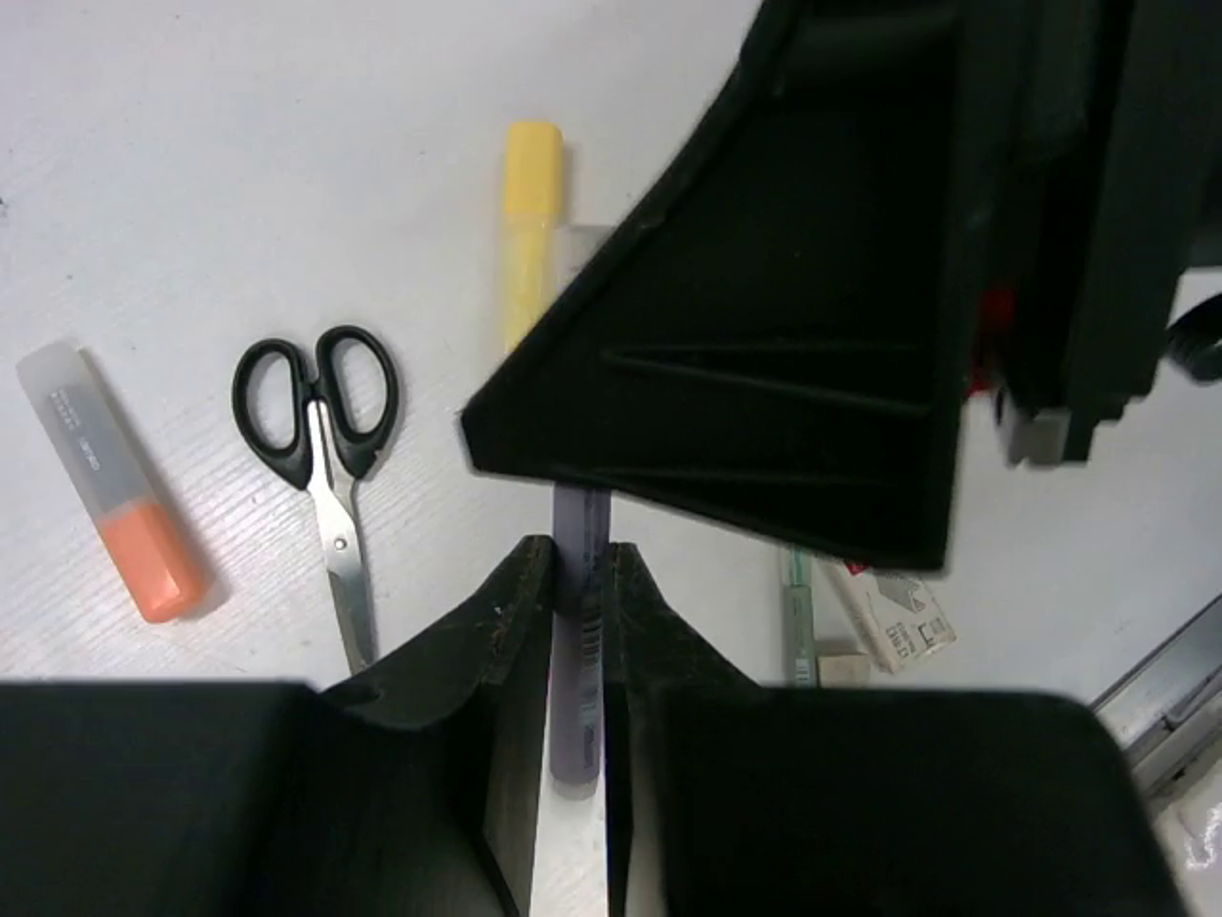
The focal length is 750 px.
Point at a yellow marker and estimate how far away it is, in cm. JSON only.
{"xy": [531, 144], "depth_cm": 30.4}
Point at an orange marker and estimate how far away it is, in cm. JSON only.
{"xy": [155, 562], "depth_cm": 27.4}
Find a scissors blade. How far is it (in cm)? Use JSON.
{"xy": [333, 482], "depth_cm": 29.4}
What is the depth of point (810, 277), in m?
0.099
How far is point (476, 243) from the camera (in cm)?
31.4
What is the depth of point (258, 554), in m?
0.292
